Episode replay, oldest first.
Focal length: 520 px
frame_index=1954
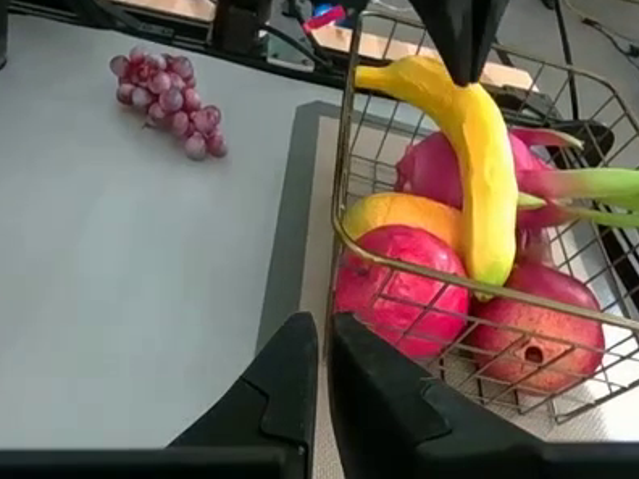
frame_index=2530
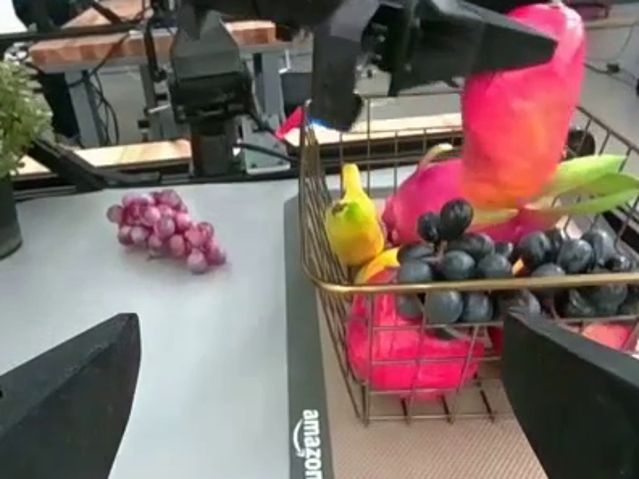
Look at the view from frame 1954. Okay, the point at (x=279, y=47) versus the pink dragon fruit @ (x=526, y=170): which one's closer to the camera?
The pink dragon fruit @ (x=526, y=170)
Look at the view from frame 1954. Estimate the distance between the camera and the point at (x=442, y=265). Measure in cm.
30.6 centimetres
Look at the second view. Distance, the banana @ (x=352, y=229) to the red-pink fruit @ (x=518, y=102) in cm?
12.9 centimetres
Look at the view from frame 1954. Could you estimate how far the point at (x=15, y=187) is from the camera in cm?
36.2 centimetres
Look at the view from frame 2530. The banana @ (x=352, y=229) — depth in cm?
35.6 centimetres
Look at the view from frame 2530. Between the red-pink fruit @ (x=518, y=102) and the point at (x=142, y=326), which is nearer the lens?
The red-pink fruit @ (x=518, y=102)
